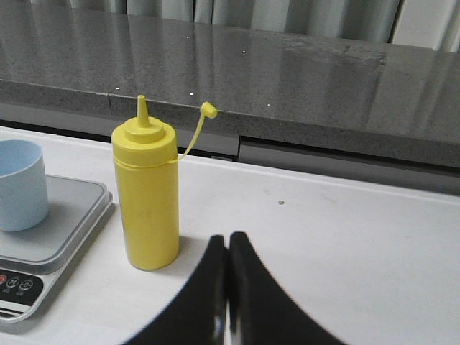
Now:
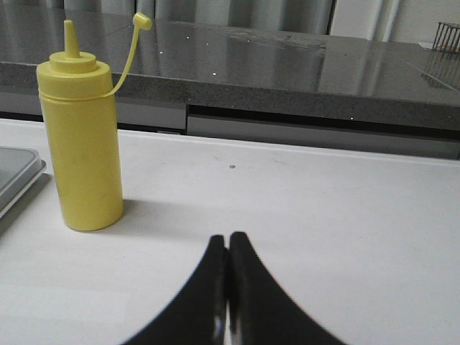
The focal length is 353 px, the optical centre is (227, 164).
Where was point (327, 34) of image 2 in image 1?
[390, 40]
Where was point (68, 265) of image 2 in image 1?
[131, 305]
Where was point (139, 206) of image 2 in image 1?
[193, 245]
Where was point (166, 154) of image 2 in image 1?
[218, 185]
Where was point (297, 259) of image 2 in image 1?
[340, 318]
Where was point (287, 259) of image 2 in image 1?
[331, 317]
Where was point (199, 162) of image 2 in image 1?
[249, 196]
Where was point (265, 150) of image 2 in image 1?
[315, 184]
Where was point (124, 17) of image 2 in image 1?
[183, 25]
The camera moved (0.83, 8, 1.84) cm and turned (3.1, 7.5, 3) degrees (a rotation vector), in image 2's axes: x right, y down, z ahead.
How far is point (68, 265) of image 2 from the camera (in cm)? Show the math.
Match in image 1: (131, 305)
Lens distortion: small
Without the rotation = (131, 305) rotated by (-3.1, -7.5, -3) degrees = (85, 341)
Parallax in y = 341 - 265 = 76 px
Pixels from centre = 341 - 164 = 177 px
Depth = (focal length * move down - pixels from centre * move ahead) / parallax = (353 * 8 - 177 * 1.84) / 76 = (2824 - 325.68) / 76 = 2498.32 / 76 = 32.9 cm
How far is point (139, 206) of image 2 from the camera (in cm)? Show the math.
Match in image 1: (193, 245)
Lens distortion: small
Without the rotation = (193, 245) rotated by (-3.1, -7.5, -3) degrees = (150, 270)
Parallax in y = 270 - 206 = 64 px
Pixels from centre = 270 - 164 = 106 px
Depth = (focal length * move down - pixels from centre * move ahead) / parallax = (353 * 8 - 106 * 1.84) / 64 = (2824 - 195.04) / 64 = 2628.96 / 64 = 41.1 cm
